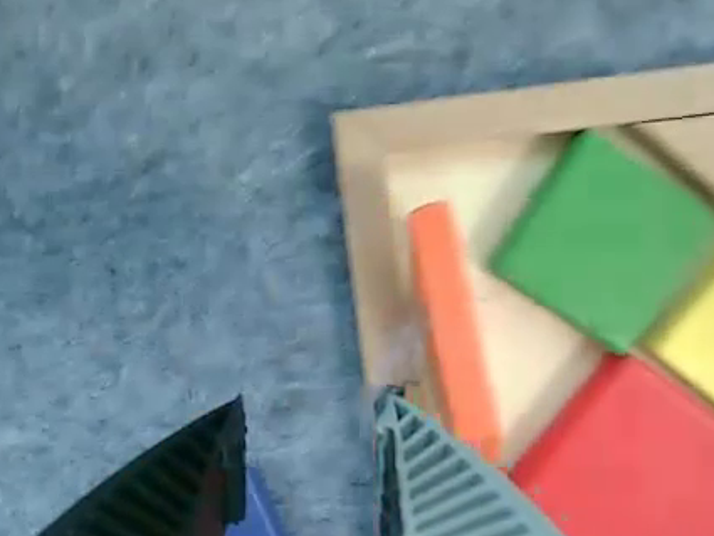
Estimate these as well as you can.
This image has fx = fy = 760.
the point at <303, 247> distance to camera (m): 0.169
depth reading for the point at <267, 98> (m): 0.163
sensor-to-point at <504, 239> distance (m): 0.167
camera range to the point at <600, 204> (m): 0.160
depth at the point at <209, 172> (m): 0.165
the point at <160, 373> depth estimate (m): 0.172
